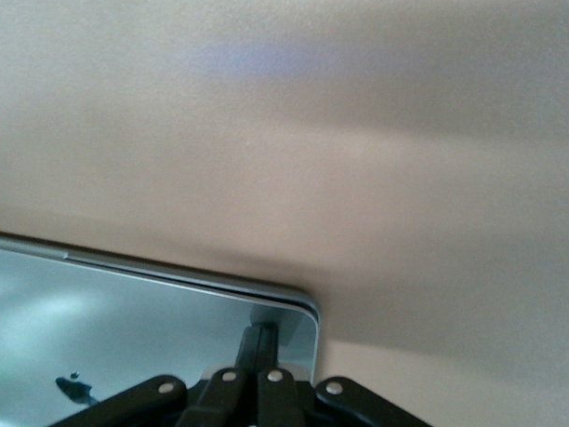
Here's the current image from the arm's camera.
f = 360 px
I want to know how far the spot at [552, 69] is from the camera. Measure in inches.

~4.0 in

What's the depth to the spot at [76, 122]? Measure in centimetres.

~14.5 cm

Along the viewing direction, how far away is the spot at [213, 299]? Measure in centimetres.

~16.4 cm

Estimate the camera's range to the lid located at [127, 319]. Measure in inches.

~7.3 in

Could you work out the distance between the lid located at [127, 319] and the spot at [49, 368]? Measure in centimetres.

~9.3 cm

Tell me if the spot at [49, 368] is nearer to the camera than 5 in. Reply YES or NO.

NO

